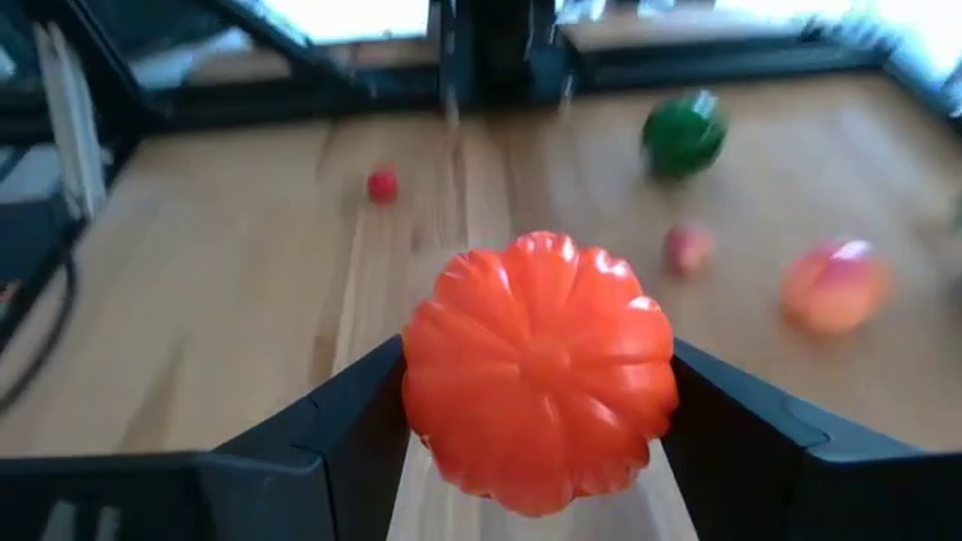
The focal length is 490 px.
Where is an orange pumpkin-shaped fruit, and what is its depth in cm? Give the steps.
Position in the image: (543, 392)
Edge pixels: (408, 412), (670, 334)
Size in pixels = √((670 - 408)² + (412 - 334)²) = 273 px
Physical size ≈ 4.9 cm
Distance = focal length × physical size / size in pixels = 490 × 4.9 / 273 = 8.8 cm
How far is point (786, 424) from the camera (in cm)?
6.5
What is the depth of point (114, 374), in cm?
31.1
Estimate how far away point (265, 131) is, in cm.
48.1
